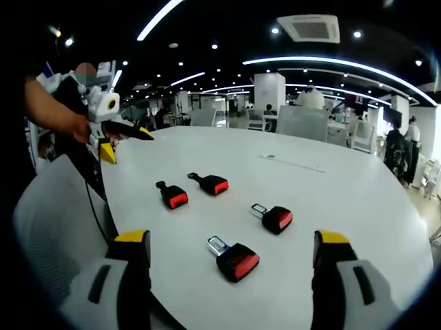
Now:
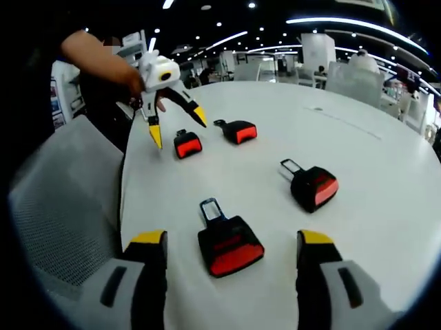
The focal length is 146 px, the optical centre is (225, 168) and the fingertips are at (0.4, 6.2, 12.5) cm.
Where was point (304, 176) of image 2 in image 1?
[269, 213]
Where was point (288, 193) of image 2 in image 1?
[260, 225]
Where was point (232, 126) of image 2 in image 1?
[207, 181]
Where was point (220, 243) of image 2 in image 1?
[235, 259]
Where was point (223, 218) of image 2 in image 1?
[227, 247]
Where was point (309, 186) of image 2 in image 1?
[274, 218]
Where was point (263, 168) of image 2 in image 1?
[238, 211]
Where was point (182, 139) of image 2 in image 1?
[168, 192]
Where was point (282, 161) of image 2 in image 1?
[252, 205]
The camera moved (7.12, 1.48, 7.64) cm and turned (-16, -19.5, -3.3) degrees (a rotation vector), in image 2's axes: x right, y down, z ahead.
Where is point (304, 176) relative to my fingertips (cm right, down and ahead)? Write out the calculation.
Match in image 1: (269, 213)
Lens distortion: too large to triangulate
Depth by eye ≈ 15.0 cm
Right of the camera ≈ 9.0 cm
Down from the camera ≈ 1.0 cm
Offset = (right, down, depth) − fingertips = (9.0, 1.0, 15.0) − (0.4, 6.2, 12.5) = (8.6, -5.2, 2.5) cm
Would closing now pinch that exact spot? no
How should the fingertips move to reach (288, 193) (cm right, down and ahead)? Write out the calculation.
Match in image 1: (260, 225)
Lens distortion: small
Without the rotation = (260, 225) rotated by (16, 19.5, 3.3) degrees = (312, 190)
Shift in x = 312 − 288 = 24 px
Pixels from centre = 312 − 225 = 87 px
Depth = (focal length × move right − pixels from centre × move ahead) / shift = (146 × 7.12 − 87 × 7.64) / 24 = (1039.52 − 664.68) / 24 = 374.84 / 24 = 15.6 cm
Right of the camera ≈ 7.3 cm
Down from the camera ≈ 3.0 cm
Offset = (right, down, depth) − fingertips = (7.3, 3.0, 15.6) − (0.4, 6.2, 12.5) = (6.9, -3.2, 3.1) cm
Would closing now pinch that exact spot? no
